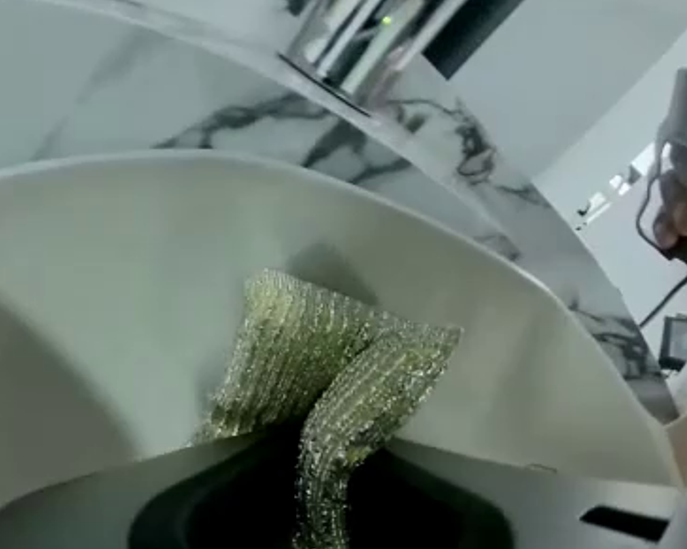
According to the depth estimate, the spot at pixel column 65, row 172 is 5 centimeters from the camera.
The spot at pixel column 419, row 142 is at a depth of 20 centimeters.
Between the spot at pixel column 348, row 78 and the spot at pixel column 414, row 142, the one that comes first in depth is the spot at pixel column 348, row 78.
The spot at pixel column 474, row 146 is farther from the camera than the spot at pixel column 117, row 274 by 15 centimeters.
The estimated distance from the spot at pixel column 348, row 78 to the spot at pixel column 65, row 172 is 9 centimeters.
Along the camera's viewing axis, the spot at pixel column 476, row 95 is 41 centimeters out.
